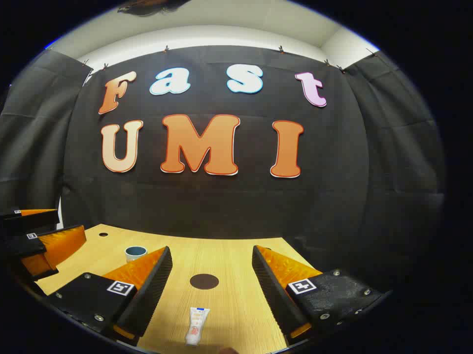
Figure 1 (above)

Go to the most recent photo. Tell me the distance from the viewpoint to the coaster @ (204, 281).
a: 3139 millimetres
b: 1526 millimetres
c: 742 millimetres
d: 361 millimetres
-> d
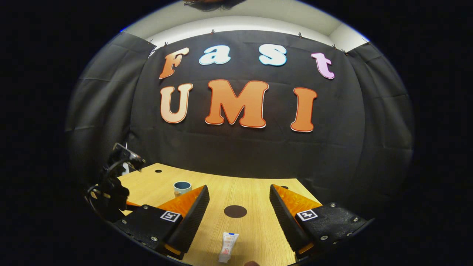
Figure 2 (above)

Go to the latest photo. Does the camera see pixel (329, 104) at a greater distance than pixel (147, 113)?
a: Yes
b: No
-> b
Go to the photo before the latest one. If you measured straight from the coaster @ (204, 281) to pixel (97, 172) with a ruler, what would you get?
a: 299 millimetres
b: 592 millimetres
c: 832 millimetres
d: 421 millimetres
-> c
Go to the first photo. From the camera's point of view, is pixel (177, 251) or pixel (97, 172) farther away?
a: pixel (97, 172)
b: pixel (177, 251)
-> a
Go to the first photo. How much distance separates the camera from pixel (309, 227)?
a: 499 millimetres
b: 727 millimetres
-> b
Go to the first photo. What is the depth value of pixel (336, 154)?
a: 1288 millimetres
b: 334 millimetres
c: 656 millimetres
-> c
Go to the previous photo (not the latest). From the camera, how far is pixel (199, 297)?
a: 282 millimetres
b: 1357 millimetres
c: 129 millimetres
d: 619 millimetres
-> a
